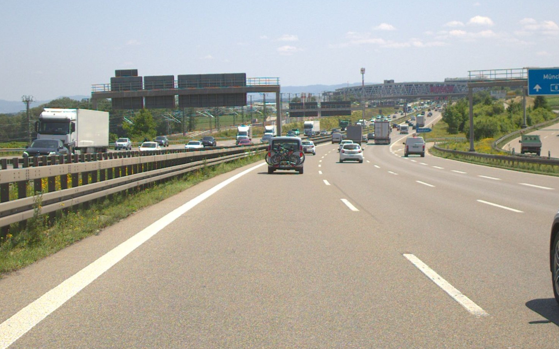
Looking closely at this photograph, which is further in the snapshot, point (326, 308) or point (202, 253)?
point (202, 253)

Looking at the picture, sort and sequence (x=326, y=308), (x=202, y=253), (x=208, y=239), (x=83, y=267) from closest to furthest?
(x=326, y=308) → (x=83, y=267) → (x=202, y=253) → (x=208, y=239)

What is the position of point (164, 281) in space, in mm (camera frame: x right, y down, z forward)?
(-1274, 1181, 14487)

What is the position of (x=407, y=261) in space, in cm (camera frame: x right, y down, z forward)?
(170, 114, 1737)

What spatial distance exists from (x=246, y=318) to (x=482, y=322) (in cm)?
207

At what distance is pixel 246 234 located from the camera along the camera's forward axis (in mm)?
22066

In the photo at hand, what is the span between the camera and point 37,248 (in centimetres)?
1816

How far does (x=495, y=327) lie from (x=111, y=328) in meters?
3.22

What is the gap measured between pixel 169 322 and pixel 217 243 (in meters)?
8.89

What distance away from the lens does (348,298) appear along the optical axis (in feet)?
43.0

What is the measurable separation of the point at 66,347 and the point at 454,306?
4333 mm

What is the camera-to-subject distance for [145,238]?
20874 millimetres

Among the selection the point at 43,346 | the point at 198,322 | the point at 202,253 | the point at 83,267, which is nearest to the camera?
the point at 43,346

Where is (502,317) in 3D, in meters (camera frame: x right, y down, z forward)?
(2.00, 1.27, 11.76)

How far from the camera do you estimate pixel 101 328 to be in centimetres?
1073

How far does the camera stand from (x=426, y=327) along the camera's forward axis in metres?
11.1

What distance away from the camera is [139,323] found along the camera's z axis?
36.6 ft

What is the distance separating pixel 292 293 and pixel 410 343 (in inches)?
141

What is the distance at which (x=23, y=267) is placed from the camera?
1538 centimetres

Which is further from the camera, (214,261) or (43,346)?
(214,261)

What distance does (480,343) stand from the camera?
10140 millimetres

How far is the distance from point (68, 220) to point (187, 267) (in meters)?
7.66
